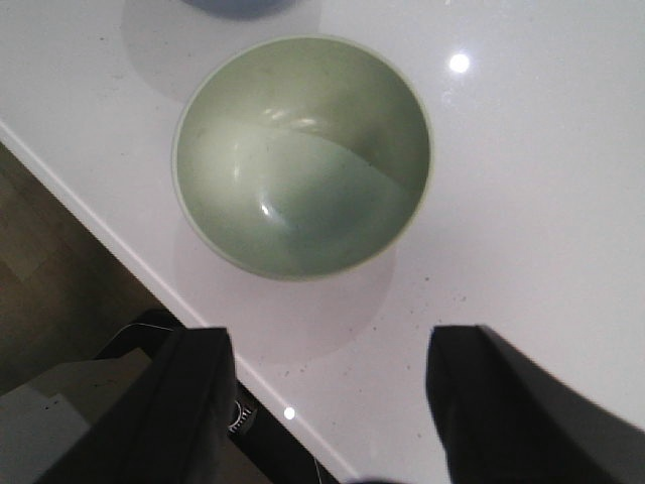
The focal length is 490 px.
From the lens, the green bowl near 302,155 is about 30.0 cm away.
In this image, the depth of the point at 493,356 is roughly 9.7 cm.
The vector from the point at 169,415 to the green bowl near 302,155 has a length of 22.9 cm.
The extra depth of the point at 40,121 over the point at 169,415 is 24.8 cm.
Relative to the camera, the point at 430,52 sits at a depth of 32.7 cm.
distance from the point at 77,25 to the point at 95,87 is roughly 4.9 cm
